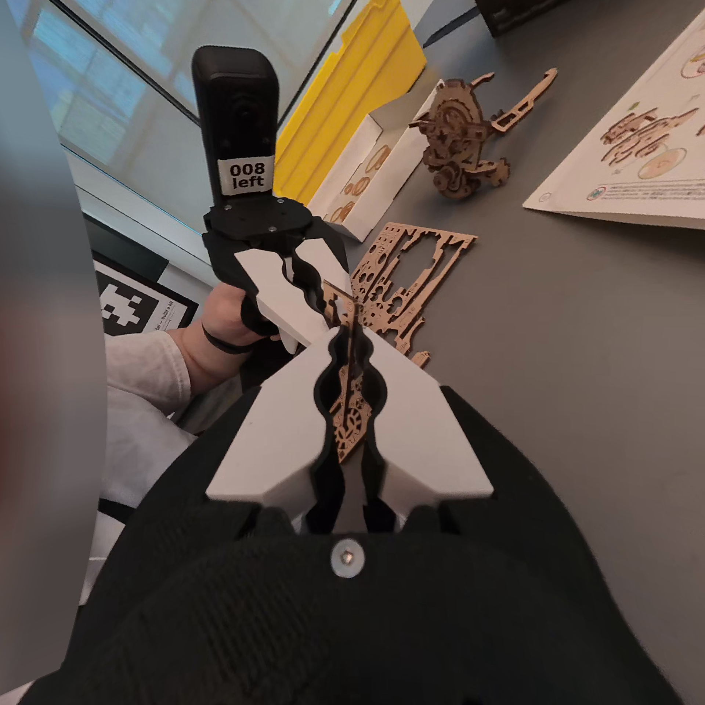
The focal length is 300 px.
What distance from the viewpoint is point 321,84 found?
1.814ft

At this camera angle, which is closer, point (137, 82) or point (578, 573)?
point (578, 573)

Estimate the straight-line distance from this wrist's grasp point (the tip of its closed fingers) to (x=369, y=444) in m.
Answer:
0.086

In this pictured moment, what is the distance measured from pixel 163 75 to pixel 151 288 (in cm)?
225.3

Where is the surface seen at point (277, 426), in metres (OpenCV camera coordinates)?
(-0.020, 0.020, 0.081)

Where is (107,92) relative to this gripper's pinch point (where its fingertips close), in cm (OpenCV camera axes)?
(-166.0, -175.3, 185.5)

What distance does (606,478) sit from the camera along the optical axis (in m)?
0.108

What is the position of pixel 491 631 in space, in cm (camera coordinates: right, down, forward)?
(2.0, 4.0, 4.2)

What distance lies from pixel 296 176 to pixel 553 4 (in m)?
0.324

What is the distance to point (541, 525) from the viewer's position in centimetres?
5.8

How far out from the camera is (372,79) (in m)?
0.418

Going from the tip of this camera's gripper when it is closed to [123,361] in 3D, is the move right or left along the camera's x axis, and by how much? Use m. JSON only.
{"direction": "left", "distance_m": 0.270}

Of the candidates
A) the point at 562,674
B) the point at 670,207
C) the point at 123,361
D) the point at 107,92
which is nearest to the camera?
the point at 562,674

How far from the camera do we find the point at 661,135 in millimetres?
138

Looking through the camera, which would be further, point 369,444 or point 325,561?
point 369,444

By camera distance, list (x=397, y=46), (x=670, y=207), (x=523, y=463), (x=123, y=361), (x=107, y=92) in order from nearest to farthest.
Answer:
1. (x=523, y=463)
2. (x=670, y=207)
3. (x=123, y=361)
4. (x=397, y=46)
5. (x=107, y=92)

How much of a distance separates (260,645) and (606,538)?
11.8cm

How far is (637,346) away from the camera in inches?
4.62

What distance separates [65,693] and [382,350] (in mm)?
100

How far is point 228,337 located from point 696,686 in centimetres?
31.8

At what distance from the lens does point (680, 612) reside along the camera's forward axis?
0.277ft

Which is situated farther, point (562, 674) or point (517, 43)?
point (517, 43)

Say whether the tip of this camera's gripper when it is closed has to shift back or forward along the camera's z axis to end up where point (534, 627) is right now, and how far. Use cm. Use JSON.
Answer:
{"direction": "back", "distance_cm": 11.0}

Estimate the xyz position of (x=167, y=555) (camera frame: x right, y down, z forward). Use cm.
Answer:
(-3.4, 3.7, 5.4)

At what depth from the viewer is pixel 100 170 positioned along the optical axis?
7.049 ft

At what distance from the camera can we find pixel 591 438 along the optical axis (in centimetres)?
11.6

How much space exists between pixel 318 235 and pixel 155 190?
9.438ft
